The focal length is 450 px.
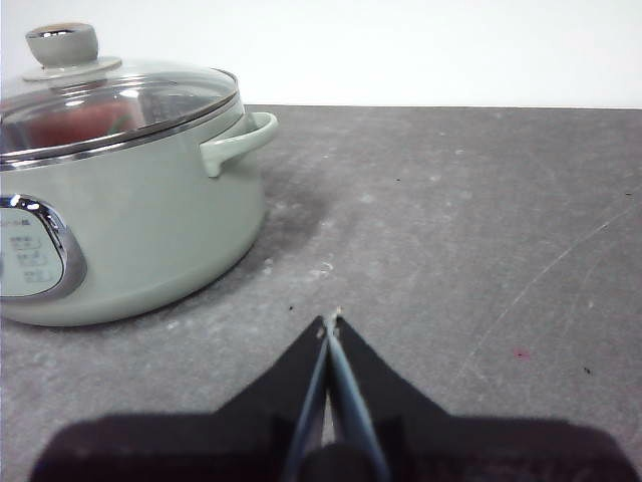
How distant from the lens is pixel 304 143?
65.1 centimetres

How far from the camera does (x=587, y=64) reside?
654mm

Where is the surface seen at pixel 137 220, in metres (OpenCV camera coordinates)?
(-0.122, -0.012, 0.290)

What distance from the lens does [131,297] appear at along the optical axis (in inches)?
12.20

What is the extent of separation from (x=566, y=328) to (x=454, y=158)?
303mm

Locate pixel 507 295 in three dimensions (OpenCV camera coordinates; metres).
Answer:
(0.130, 0.041, 0.333)

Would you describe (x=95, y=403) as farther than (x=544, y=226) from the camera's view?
No

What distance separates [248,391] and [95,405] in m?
0.24

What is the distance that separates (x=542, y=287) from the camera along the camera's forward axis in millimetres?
337

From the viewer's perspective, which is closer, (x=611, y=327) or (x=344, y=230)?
(x=611, y=327)

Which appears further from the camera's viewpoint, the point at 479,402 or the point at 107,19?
the point at 107,19

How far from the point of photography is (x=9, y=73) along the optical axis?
986 millimetres

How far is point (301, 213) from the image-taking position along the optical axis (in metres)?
0.47

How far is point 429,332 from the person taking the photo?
0.31 m

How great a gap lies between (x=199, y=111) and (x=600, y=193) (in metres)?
0.39

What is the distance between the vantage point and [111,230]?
0.28 meters

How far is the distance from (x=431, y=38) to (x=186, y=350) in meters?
0.61
